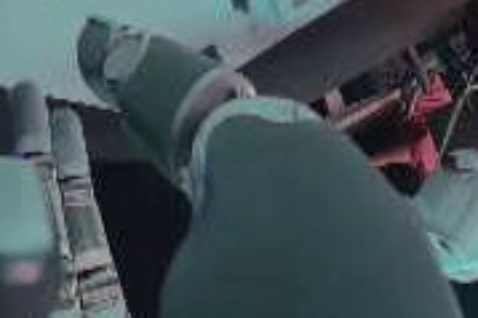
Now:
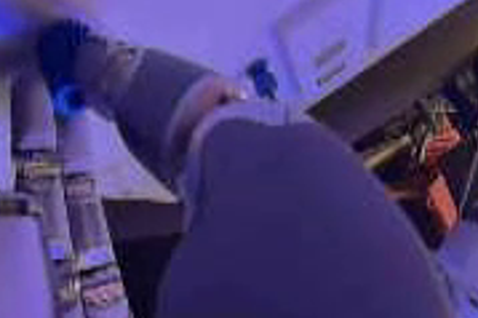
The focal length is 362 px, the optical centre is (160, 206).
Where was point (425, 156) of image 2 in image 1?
[414, 113]
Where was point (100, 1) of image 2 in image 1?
out of view
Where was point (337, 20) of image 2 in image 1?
out of view
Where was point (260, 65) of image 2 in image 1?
out of view
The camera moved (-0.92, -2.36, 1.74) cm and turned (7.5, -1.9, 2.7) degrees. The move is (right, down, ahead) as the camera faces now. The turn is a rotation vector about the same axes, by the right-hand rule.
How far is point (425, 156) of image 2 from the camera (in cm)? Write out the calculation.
Match in image 1: (414, 113)
Lens distortion: too large to triangulate
Depth ≈ 124.1 cm
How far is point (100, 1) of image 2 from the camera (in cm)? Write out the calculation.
Match in image 1: out of view, so can't triangulate
Depth ≈ 10.8 cm
